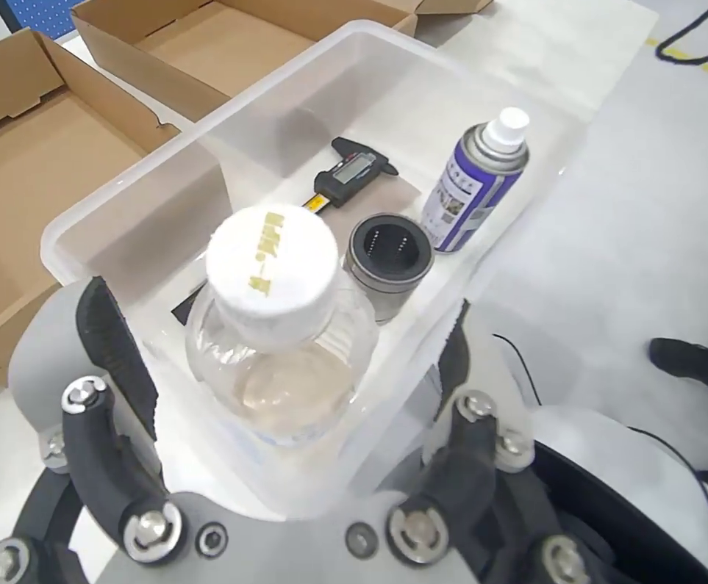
Depth of the spot at 633,478 from the viewer? In millimetres, please. Tell me briefly. Roughly 615 mm from the viewpoint.
Less than 2000 mm between the lens and the spot at 681,227? yes
Depth-wise, the spot at 166,349 or the spot at 458,89: which comes first? Tell me briefly. Closer: the spot at 166,349
Range to the spot at 628,553? In millimetres, please. Tell me briefly. I'd estimate 614 mm.
How far off is the spot at 137,258 from whoever took this picture? In millimetres, please. Tell me briefly. About 228 mm.
Determine the distance from the spot at 137,258 to the spot at 681,227. In millimetres, please. Tell me briefly. Straight line: 1774 mm.
